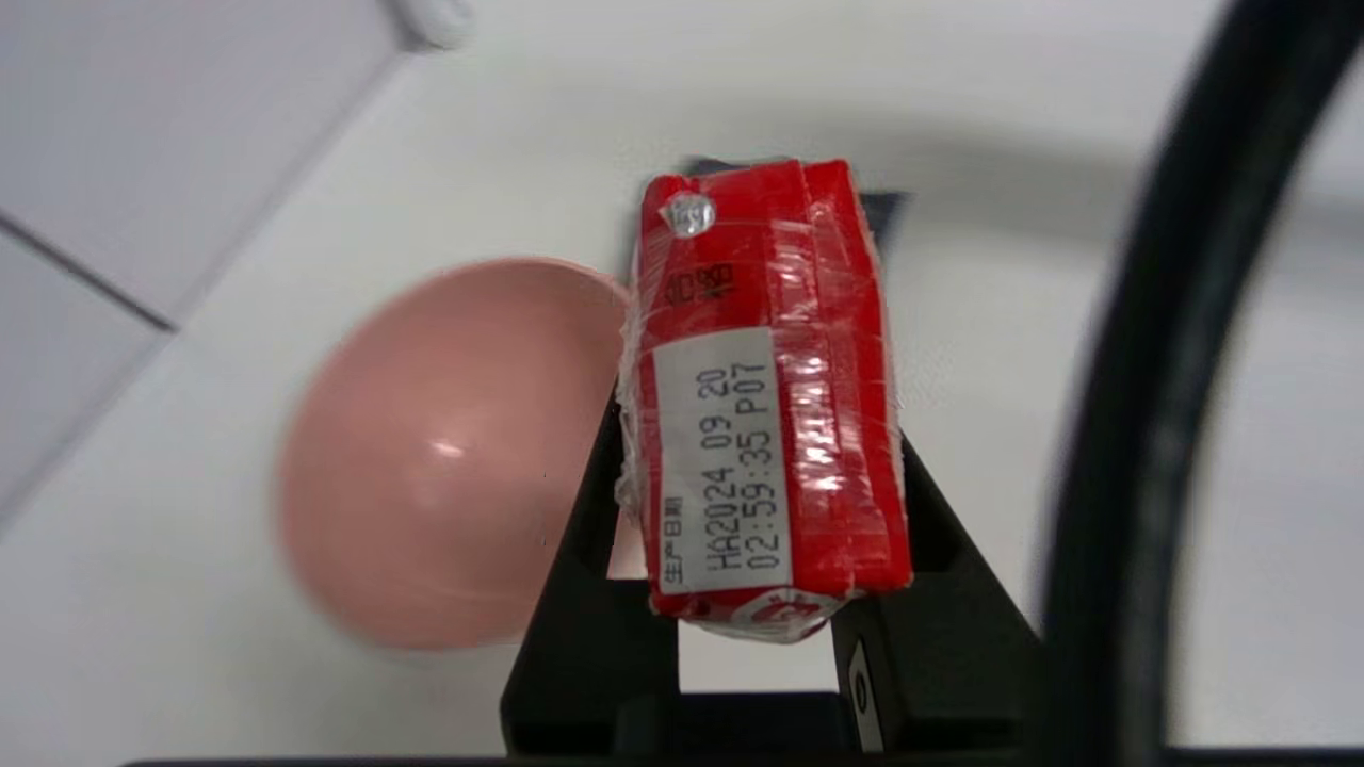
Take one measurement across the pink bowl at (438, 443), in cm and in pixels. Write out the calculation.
Actual size ≈ 14.7 cm
Edges: (371, 639), (502, 260)
Size in the image = sqrt((502 - 371)^2 + (639 - 260)^2) = 401 px
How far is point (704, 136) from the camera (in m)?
0.392
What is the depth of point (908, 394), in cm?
29.2
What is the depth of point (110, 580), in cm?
33.4
